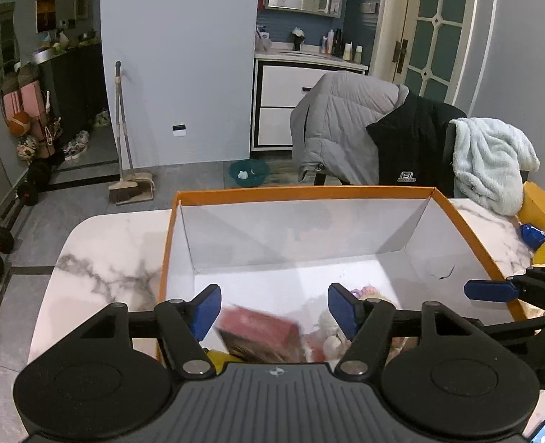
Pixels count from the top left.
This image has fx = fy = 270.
Prompt: Depth reading at the grey jacket located at (341, 127)?
A. 17.9 in
B. 6.9 in
C. 29.0 in
D. 11.1 in
Response: C

Prompt: What's the distance between the pale blue towel located at (492, 160) and the marble table located at (107, 257)?
A. 46.2 in
B. 20.2 in
C. 30.6 in
D. 70.0 in
Response: C

Prompt: Can you tell how far the marble table located at (107, 257) is from the camera?
A. 7.3 in
B. 20.3 in
C. 12.1 in
D. 33.9 in
Response: C

Prompt: How far into the scene is the orange-rimmed white box located at (301, 192), counting from the camera?
A. 10.0 in
B. 17.9 in
Response: A

Prompt: What is the true 3D distance from the spot at pixel (231, 148) to the orange-rimmed white box located at (301, 192)?
A. 62.7 in
B. 122.3 in
Response: A

